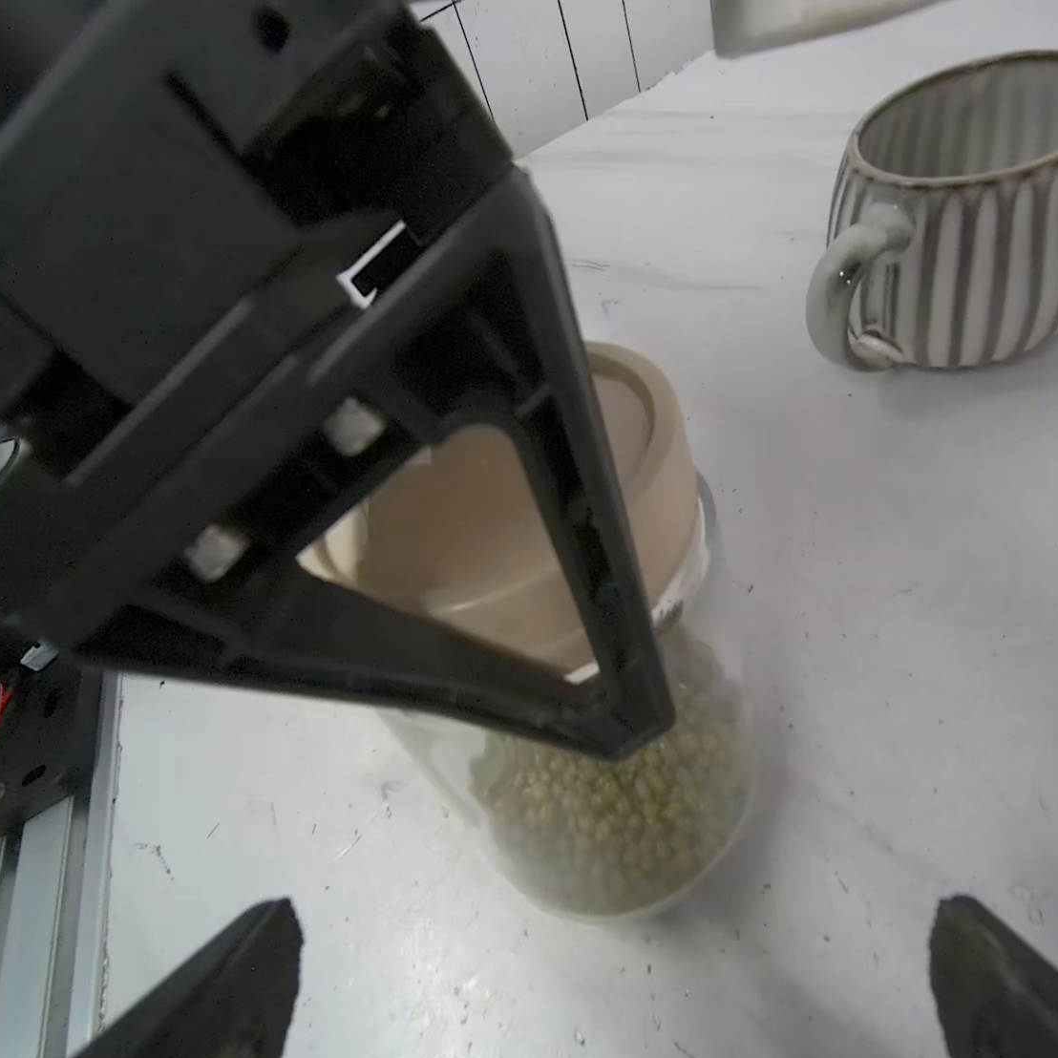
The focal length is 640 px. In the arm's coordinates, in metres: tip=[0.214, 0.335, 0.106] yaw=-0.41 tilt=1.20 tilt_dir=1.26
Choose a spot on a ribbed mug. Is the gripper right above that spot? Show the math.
Ribbed mug: at (986, 198)
Going straight down, the gripper lands at: (699, 1037)
Gap right in the image ~ 0.121 m
Gap up in the image ~ 0.193 m
Image right, in the arm's axes = (cos(yaw), sin(yaw)) = (cos(-0.41), sin(-0.41)) = (0.917, -0.399)
Image up, in the arm's axes = (-sin(yaw), cos(yaw)) = (0.399, 0.917)
Move = gap right * image right + gap up * image up = 0.121 * (0.917, -0.399) + 0.193 * (0.399, 0.917) = (0.188, 0.129) m
New position = tip + move = (0.214, 0.335) + (0.188, 0.129) = (0.402, 0.464) m
Distance to move = sqrt(0.188**2 + 0.129**2) = 0.228 m
Lined up (within 0.02 m)? 0.228 >= 0.02, so no
